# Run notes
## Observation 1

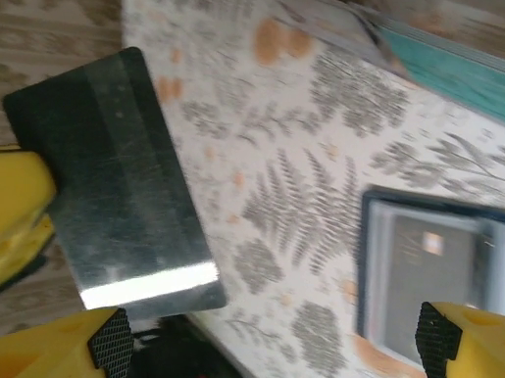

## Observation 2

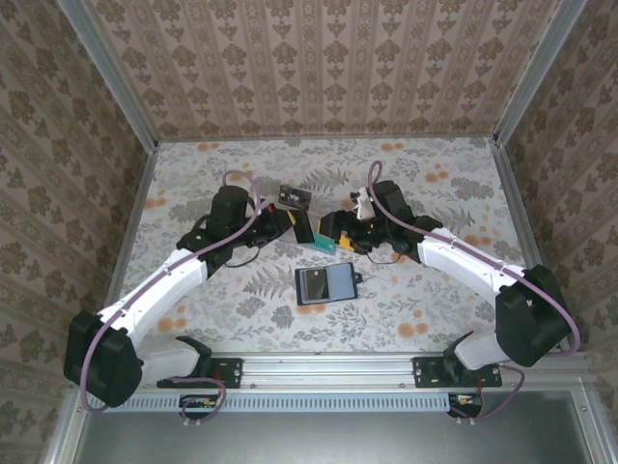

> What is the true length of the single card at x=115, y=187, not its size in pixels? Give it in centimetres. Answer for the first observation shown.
8.3
